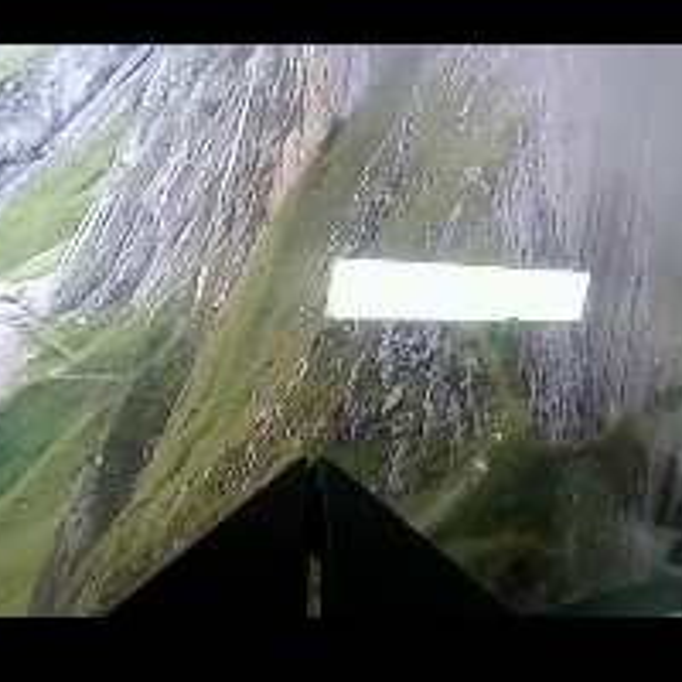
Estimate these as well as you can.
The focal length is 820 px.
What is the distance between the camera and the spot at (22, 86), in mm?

290 millimeters

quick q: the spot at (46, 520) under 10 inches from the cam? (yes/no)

no

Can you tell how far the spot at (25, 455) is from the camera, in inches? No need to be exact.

13 inches

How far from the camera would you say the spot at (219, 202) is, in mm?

341 millimeters

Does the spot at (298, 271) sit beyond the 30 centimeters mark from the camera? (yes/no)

yes

